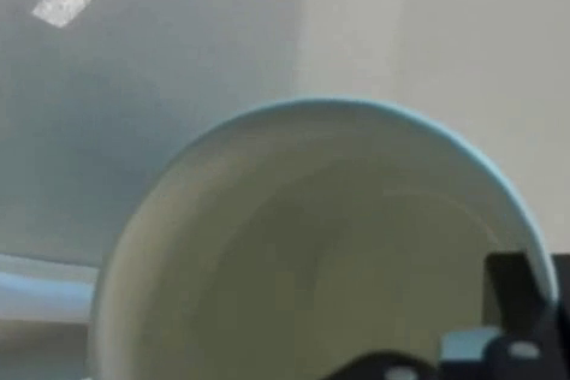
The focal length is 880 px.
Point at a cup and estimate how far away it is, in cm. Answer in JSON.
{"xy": [315, 230], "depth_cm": 19.7}
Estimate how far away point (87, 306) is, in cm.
21.1
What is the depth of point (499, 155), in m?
0.332
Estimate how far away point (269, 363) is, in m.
0.200
